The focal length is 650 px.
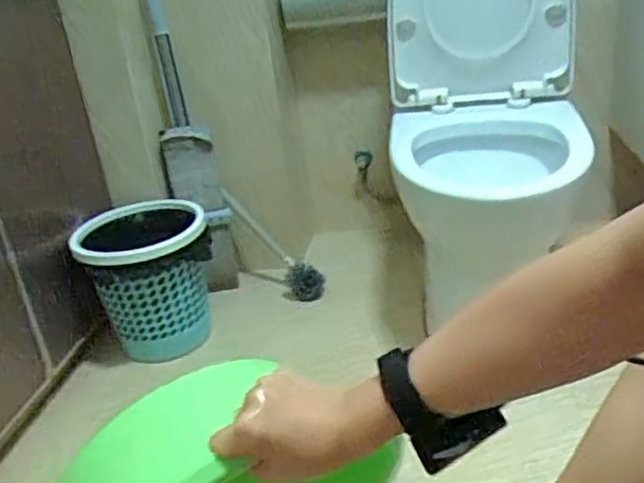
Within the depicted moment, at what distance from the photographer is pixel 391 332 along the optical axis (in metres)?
1.288

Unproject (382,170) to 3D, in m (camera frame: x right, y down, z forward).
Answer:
(0.142, -0.166, 1.522)

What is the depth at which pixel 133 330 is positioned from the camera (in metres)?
1.247

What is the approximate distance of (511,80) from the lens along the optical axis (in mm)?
1269

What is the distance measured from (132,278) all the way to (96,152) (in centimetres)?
39.2

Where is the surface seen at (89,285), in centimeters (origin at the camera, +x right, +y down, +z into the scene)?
(-42.4, 8.0, 117.6)

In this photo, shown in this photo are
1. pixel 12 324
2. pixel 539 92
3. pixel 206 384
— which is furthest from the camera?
pixel 539 92

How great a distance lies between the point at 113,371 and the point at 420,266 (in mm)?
638

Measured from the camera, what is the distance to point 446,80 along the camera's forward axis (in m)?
1.281

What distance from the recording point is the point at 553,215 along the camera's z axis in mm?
1257

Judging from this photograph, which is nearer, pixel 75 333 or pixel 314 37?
pixel 75 333

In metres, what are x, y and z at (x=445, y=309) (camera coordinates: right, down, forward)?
(0.239, 0.131, 1.249)

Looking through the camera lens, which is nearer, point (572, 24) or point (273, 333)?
point (572, 24)

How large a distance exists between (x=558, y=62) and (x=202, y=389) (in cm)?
98.9

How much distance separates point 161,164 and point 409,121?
1.831ft

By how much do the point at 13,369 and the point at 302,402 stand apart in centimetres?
91.5

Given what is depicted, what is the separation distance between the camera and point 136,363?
1.277 m

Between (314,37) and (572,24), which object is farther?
(314,37)

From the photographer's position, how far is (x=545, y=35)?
123.0cm

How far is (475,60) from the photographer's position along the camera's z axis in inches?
50.12

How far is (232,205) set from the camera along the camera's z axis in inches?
54.48

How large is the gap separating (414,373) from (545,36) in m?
1.006

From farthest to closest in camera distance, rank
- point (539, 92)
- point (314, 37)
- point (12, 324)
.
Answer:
point (314, 37)
point (539, 92)
point (12, 324)
